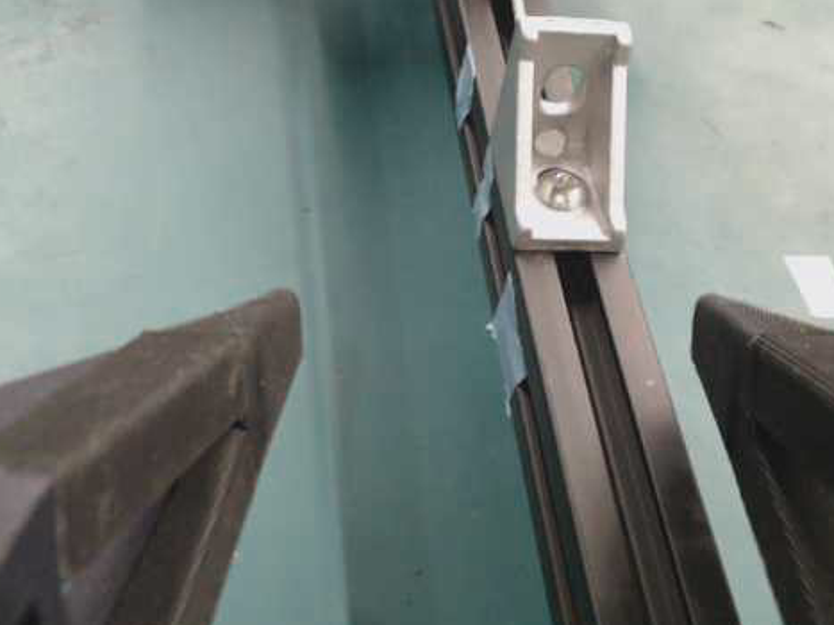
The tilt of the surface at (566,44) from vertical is 8 degrees.
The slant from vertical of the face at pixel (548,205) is 84 degrees.
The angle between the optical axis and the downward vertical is 42 degrees.
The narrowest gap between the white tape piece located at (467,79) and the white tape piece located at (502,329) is 1.9 inches.
